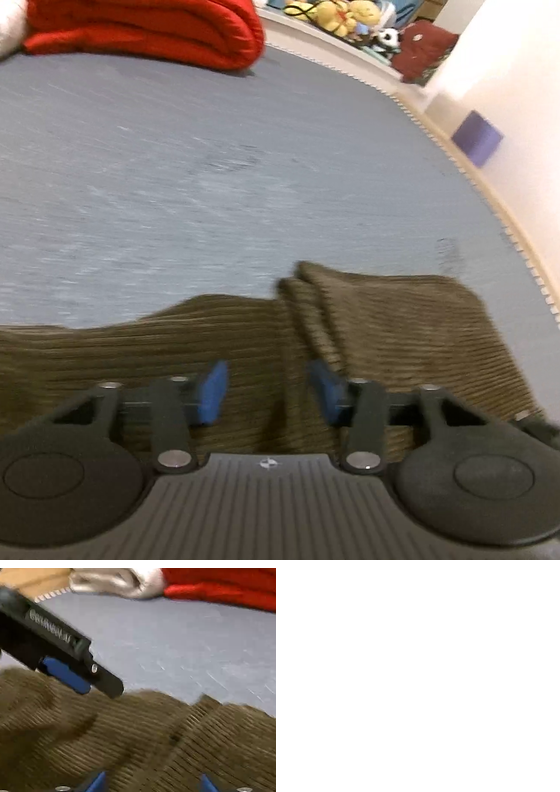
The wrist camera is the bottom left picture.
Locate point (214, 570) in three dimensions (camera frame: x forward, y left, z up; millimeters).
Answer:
(897, -257, 386)

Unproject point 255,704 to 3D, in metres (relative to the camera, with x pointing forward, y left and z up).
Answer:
(0.365, -0.162, -0.031)

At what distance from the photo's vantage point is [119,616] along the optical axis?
854 millimetres

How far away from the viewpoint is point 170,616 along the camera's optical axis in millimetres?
806

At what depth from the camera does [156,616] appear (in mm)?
819

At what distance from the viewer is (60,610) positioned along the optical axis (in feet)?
3.483

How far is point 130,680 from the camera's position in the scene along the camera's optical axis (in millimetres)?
464

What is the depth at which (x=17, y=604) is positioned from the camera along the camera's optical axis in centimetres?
19.2

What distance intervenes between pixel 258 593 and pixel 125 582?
552 millimetres

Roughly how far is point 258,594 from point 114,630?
496 mm

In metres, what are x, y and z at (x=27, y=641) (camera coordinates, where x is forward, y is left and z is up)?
(0.212, 0.088, 0.032)

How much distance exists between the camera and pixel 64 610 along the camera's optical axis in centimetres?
104.1

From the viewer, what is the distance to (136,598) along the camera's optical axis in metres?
1.091

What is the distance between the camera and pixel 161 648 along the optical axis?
1.893 feet
